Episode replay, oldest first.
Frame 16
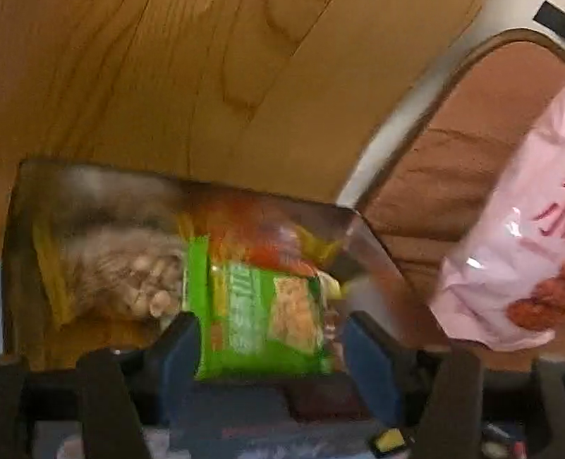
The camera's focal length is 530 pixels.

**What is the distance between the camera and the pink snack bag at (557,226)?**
around 327 millimeters

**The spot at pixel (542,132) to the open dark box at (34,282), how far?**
around 315 millimeters

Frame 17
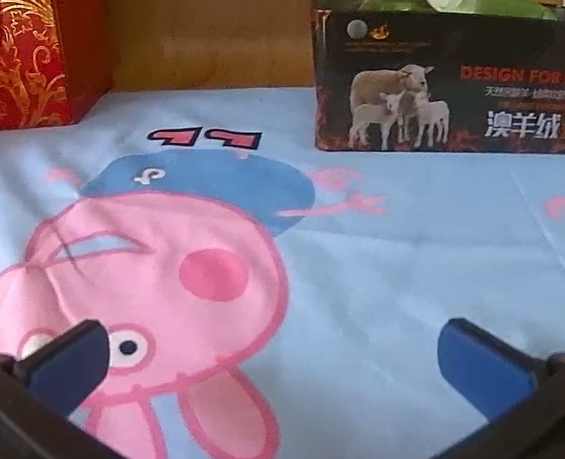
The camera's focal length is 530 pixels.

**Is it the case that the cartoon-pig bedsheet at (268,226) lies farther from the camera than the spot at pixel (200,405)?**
yes

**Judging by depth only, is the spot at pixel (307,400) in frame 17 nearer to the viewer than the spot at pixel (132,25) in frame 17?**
yes

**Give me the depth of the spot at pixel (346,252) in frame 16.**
around 290 millimeters

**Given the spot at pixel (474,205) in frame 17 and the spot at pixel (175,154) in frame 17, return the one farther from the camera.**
the spot at pixel (175,154) in frame 17

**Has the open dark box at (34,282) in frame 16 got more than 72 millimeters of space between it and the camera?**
yes

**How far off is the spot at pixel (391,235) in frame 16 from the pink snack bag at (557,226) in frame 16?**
around 134 millimeters

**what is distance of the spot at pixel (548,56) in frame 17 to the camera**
around 265 millimeters

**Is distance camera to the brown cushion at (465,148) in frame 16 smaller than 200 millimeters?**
no

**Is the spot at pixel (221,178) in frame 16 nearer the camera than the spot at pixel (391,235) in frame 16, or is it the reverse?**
the spot at pixel (221,178) in frame 16

